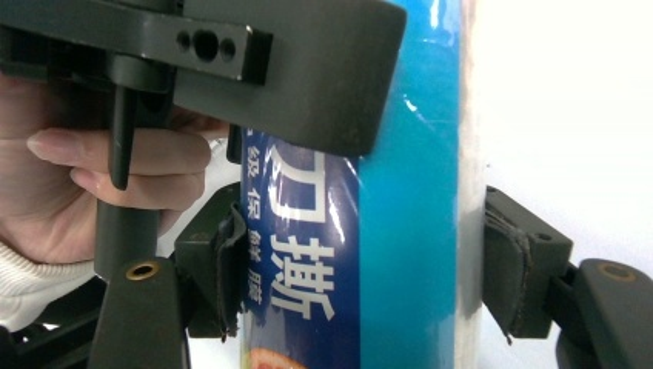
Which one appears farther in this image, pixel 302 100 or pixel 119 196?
pixel 119 196

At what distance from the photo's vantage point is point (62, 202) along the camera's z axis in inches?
5.23

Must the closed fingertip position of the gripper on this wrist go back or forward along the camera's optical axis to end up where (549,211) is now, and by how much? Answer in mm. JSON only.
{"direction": "forward", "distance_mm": 67}

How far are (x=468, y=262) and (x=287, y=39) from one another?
5.4 cm

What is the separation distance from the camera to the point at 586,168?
0.182 m

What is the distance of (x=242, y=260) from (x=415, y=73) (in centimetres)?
5.2

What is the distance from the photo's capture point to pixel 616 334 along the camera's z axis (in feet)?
0.165

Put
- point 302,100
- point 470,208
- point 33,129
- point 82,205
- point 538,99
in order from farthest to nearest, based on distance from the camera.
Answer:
point 538,99
point 82,205
point 33,129
point 470,208
point 302,100

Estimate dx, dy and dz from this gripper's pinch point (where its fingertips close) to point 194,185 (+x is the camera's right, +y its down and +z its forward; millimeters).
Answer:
(-64, -6, 29)

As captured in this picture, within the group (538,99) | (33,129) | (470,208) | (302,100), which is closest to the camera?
(302,100)

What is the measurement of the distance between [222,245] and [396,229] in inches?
1.41

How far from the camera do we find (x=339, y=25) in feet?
0.147

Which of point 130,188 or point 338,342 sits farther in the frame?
point 130,188

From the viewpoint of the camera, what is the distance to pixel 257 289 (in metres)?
0.070

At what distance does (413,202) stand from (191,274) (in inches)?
1.84

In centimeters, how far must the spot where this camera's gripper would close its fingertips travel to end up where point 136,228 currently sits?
8.6

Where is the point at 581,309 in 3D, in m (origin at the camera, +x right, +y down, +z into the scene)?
(0.046, 0.023, 0.060)

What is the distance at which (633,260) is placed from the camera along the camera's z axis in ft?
0.514

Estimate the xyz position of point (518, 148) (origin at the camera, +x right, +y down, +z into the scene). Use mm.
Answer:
(116, -22, 201)

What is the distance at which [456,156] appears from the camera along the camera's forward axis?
0.195ft

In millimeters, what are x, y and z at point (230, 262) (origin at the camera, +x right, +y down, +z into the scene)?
(-20, 17, 71)

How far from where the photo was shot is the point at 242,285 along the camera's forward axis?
7.5 cm

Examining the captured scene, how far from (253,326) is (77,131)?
94mm

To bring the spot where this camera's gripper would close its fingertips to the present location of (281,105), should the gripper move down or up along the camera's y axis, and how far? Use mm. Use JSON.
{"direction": "up", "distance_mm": 18}

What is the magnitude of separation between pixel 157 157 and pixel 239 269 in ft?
0.228

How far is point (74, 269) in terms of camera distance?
0.498 feet

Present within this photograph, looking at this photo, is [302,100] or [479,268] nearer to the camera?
[302,100]
